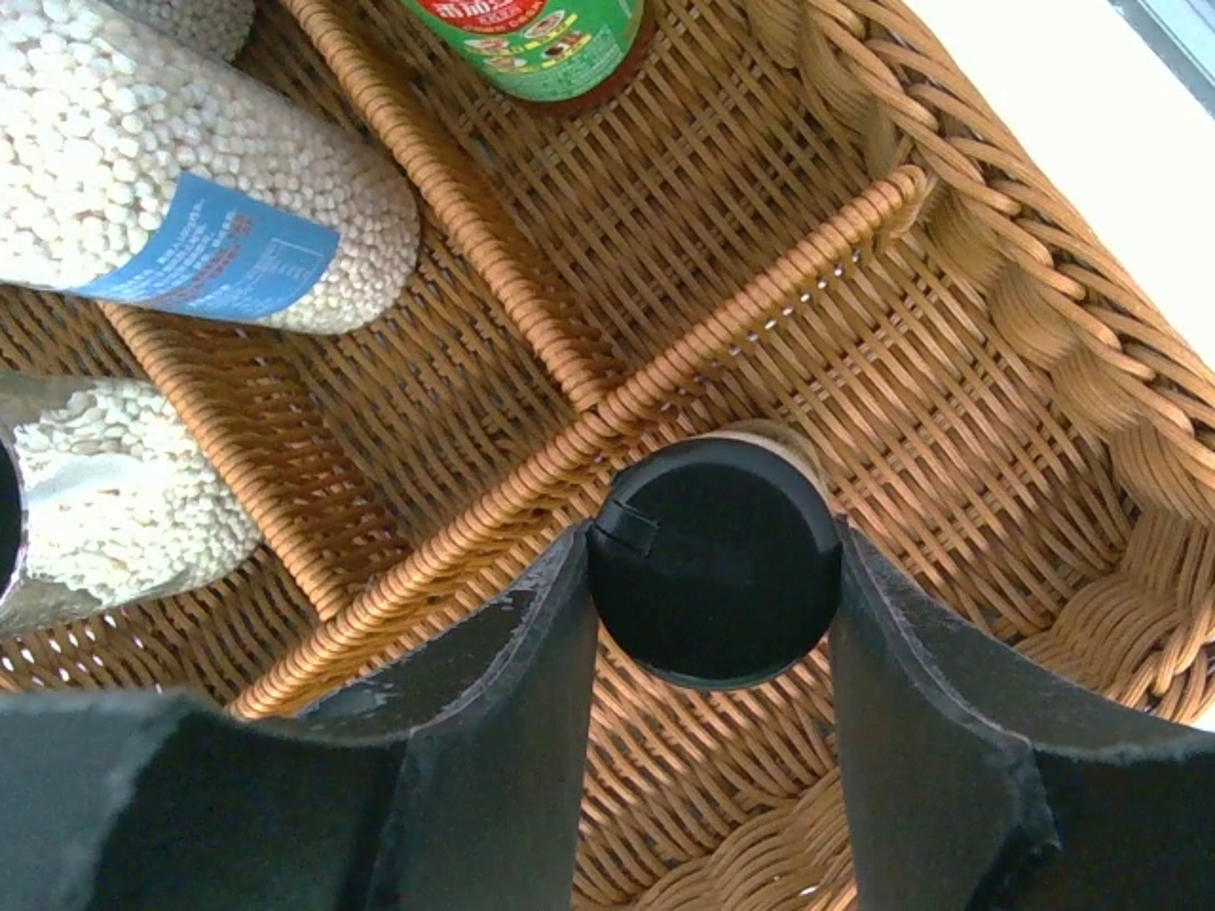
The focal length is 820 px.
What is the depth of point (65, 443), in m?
0.189
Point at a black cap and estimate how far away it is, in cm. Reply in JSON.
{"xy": [714, 545], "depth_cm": 12.5}
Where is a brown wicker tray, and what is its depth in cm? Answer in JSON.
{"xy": [1022, 473], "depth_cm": 22.1}
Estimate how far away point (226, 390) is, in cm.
21.6
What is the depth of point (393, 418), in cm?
24.8
